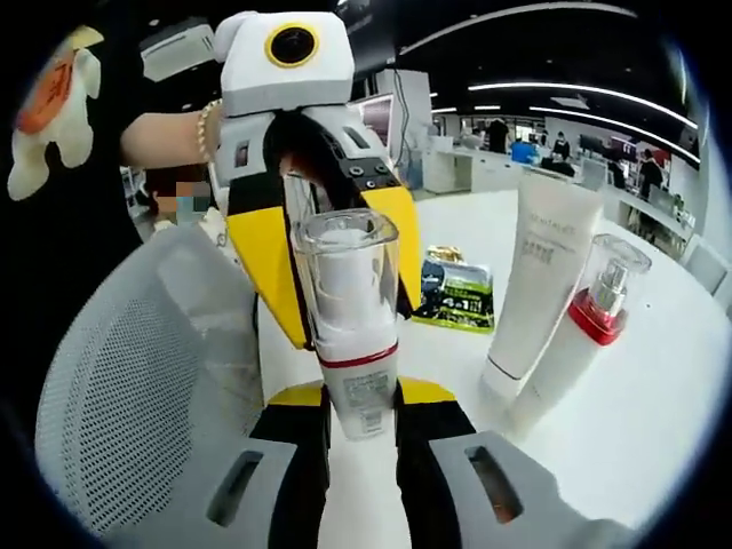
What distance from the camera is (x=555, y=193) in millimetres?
103

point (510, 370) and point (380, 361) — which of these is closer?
point (380, 361)

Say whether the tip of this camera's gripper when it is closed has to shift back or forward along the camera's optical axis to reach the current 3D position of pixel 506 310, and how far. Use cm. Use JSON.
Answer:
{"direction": "forward", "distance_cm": 3.4}

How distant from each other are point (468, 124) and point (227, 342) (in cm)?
568.7

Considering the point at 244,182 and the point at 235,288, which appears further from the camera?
the point at 235,288

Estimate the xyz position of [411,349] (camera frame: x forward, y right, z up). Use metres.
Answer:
(0.253, 0.053, -0.080)

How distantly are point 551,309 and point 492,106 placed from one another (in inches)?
227.25

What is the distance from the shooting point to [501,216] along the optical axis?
0.591 meters

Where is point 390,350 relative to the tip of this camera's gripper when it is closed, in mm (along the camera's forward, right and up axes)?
(-51, -2, 31)

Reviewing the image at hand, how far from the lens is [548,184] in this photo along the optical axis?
0.106 meters

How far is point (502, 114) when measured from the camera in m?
3.704

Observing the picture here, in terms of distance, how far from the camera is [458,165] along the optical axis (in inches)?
132.75

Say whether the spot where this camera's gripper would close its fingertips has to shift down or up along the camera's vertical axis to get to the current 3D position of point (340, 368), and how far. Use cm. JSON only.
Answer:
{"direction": "up", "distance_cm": 2.5}

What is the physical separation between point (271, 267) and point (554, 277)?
15.5cm

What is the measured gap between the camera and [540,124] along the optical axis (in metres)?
3.238

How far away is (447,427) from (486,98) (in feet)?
19.224

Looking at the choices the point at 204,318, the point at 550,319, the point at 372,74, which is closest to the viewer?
the point at 550,319

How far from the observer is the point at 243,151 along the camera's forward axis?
0.315 ft

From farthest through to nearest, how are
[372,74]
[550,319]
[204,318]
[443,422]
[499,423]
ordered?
[372,74] > [204,318] > [499,423] > [550,319] > [443,422]

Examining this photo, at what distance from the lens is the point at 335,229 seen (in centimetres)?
6.7

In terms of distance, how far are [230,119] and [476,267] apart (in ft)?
1.290

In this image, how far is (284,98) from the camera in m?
0.106

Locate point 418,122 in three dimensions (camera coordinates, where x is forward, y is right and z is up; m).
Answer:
(3.679, 1.005, 2.763)

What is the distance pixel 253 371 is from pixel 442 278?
0.965 feet

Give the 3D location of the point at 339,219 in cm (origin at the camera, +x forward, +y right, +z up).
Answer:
(7.1, -0.7, 1.7)

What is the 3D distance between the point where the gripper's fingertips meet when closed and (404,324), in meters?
0.165
